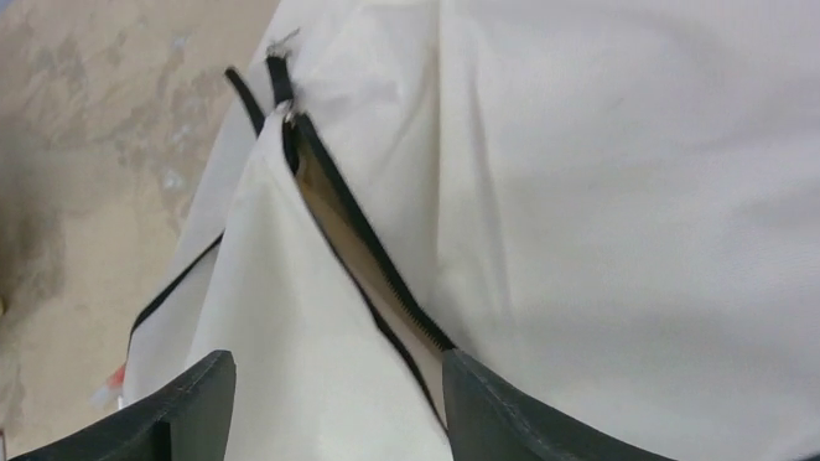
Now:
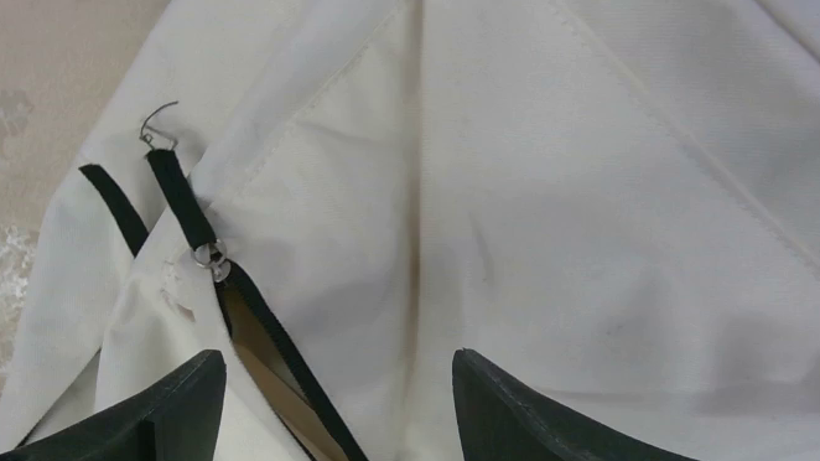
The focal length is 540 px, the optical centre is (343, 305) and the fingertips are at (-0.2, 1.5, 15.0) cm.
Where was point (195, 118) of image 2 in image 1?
[308, 42]
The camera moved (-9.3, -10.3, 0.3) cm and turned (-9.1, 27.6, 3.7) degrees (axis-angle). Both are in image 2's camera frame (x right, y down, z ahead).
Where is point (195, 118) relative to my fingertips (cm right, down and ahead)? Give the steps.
Match in image 1: (308, 42)
Lens distortion: small
Corrected for the turn = (308, 42) rotated by (9.1, -27.6, -3.7) degrees = (-36, -127)
Shift in y = -127 - 118 = -245 px
Pixels from centre = -127 - 305 = -432 px
Depth = (focal length · move down - pixels from centre · move ahead) / shift = (540 · (-10.3) - (-432) · 0.3) / (-245) = (-5562 - (-129.6)) / (-245) = -5432.4 / (-245) = 22.2 cm
Right of the camera = (x - centre x) · depth / focal length = (195 - 343) · 22.2 / 540 = -6.1 cm
Down from the camera = (y - centre y) · depth / focal length = (118 - 305) · 22.2 / 540 = -7.7 cm
From the fingertips = (right, down, depth) - fingertips = (-6.1, -7.7, 22.2) - (-0.2, 1.5, 15.0) = (-5.9, -9.2, 7.2) cm
Would the fingertips close on that exact spot? no
